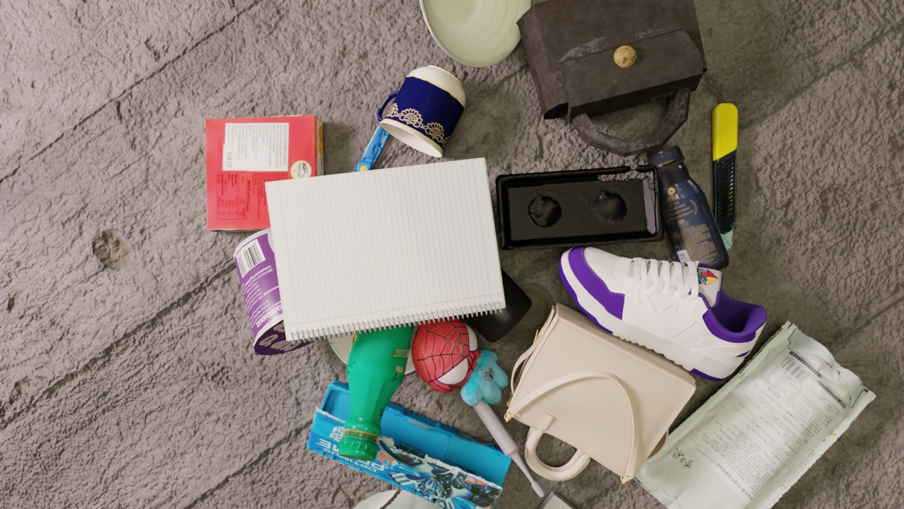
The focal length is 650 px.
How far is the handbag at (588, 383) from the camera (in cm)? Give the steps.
Edge pixels: (513, 368), (658, 448)
True span ≈ 19.8 cm
Span in pixels = √((658 - 513)² + (448 - 368)²) = 166 px
Distance from the camera = focal length · true span / span in pixels = 650 · 19.8 / 166 = 77.5 cm
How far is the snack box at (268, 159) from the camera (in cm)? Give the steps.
Edge pixels: (206, 172), (324, 172)
True span ≈ 15.1 cm
Span in pixels = 324 - 206 = 118 px
Distance from the camera = focal length · true span / span in pixels = 650 · 15.1 / 118 = 83.2 cm
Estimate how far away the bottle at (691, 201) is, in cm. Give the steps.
Edge pixels: (668, 147), (716, 269)
True span ≈ 15.9 cm
Span in pixels = √((716 - 668)² + (269 - 147)²) = 131 px
Distance from the camera = focal length · true span / span in pixels = 650 · 15.9 / 131 = 78.9 cm
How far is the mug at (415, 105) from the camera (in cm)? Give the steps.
Edge pixels: (442, 68), (404, 143)
True span ≈ 10.4 cm
Span in pixels = √((442 - 404)² + (143 - 68)²) = 84 px
Distance from the camera = focal length · true span / span in pixels = 650 · 10.4 / 84 = 80.5 cm
